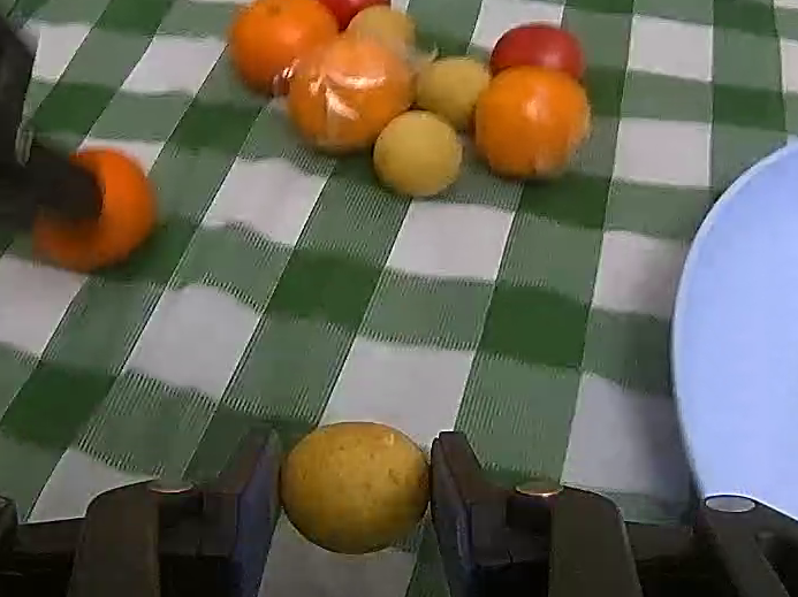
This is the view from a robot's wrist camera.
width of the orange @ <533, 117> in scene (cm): 3.7
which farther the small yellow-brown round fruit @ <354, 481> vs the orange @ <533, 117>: orange
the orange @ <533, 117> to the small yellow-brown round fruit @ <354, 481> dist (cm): 16.6
